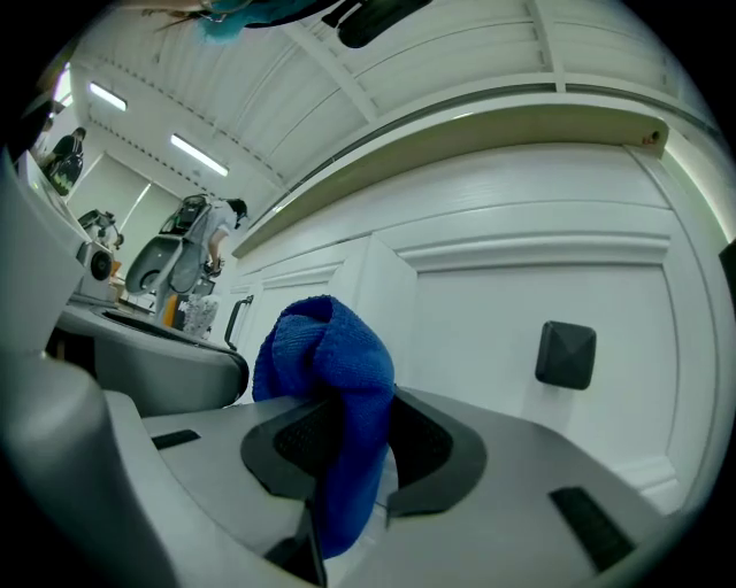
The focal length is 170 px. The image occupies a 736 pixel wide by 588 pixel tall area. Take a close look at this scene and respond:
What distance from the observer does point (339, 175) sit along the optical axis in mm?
213

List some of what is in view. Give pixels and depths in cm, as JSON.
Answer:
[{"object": "cloth", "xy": [328, 356], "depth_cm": 7.8}]

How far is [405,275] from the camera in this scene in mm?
132

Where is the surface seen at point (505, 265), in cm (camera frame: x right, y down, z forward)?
(8.9, -2.2, 9.5)

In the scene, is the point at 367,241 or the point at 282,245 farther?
the point at 282,245

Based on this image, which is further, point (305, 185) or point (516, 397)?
point (305, 185)

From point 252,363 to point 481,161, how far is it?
0.40 m

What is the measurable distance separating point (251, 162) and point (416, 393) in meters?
3.68

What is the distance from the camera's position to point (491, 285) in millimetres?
98

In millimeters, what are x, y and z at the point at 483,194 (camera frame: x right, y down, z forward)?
(96, -87, 117)

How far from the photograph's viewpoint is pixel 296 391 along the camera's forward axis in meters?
0.08

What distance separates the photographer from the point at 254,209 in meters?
3.38

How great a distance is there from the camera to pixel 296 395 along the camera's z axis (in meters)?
0.08

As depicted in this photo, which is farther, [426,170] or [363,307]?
[426,170]

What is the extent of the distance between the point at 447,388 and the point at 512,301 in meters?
0.07

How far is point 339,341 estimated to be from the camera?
0.08m

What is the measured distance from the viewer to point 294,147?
6.569 ft

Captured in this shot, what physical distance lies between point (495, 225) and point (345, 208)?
193 millimetres
